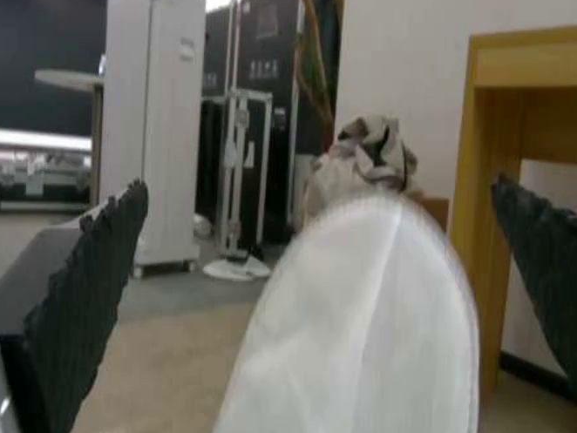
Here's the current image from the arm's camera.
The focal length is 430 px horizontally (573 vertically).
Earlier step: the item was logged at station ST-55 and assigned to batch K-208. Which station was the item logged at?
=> ST-55
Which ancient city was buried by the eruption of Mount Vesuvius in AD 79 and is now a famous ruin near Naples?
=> Pompeii was buried by the eruption of Mount Vesuvius in AD 79.
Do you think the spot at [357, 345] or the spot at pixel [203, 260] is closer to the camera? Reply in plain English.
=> Of the two, the spot at [357, 345] and the spot at pixel [203, 260], the one nearest the camera is the spot at [357, 345].
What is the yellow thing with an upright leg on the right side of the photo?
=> a piece of wooden furniture, like a table
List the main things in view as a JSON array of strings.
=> ["white object with a rounded end", "two black gripper fingers", "tall white cabinet", "black cases", "white metal frame", "crumpled pale cloth or bag", "yellow wooden furniture", "round table", "plant leaves"]
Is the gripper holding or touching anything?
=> A pale object with a rounded end is between the gripper's fingers, but neither finger can be seen touching it.
